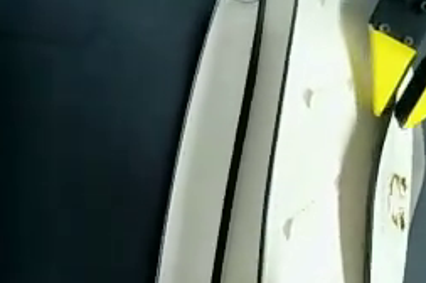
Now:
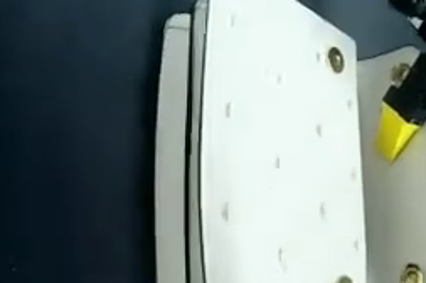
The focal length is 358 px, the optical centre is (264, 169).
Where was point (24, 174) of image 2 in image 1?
[40, 173]
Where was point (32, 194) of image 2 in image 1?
[51, 198]
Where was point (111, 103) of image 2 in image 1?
[151, 85]
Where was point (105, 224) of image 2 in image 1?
[144, 236]
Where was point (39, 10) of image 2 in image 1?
out of view
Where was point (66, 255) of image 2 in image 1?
[95, 275]
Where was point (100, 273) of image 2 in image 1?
out of view
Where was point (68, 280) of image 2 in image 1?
out of view
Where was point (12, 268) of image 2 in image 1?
out of view
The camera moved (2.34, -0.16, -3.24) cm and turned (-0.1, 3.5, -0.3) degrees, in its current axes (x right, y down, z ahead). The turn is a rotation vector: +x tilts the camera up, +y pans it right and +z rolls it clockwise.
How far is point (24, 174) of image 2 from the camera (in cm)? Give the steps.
Match in image 1: (40, 173)
Lens distortion: too large to triangulate
Depth ≈ 13.6 cm
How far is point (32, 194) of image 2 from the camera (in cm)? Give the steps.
Match in image 1: (51, 198)
Lens distortion: too large to triangulate
Depth ≈ 13.9 cm
